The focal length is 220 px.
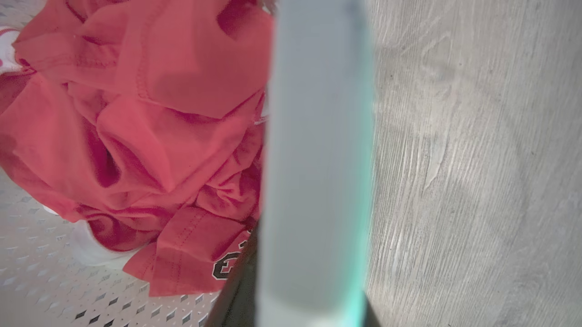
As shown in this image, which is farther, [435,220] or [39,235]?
[435,220]

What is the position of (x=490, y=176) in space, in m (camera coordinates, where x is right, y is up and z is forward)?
(0.217, -0.016, 0.233)

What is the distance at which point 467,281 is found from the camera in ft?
0.857

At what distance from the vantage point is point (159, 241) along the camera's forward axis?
166 millimetres

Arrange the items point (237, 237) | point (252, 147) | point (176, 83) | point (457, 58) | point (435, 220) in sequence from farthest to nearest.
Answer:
point (435, 220) > point (457, 58) > point (237, 237) > point (252, 147) > point (176, 83)

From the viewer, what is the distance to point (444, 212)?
0.251m

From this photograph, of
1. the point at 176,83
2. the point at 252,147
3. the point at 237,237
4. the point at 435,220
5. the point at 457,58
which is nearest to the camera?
the point at 176,83

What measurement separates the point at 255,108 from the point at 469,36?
0.231m

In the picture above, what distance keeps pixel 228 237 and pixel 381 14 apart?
0.861 ft

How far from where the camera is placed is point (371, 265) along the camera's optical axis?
0.280m

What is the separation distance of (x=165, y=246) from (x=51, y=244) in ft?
0.400

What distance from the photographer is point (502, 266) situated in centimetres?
24.8

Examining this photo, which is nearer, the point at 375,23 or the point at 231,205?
the point at 231,205

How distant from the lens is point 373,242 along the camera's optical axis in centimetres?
27.4

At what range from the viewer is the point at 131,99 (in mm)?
132

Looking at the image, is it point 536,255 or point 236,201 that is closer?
point 236,201

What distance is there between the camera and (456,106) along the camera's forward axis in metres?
0.228

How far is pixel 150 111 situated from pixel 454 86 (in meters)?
0.273

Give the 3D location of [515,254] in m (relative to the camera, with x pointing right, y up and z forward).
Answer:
(0.260, -0.106, 0.242)

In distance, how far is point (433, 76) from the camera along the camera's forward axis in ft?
0.745

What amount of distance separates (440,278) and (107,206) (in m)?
0.356

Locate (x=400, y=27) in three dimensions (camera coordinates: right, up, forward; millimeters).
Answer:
(115, 139, 225)

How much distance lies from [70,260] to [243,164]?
0.588ft
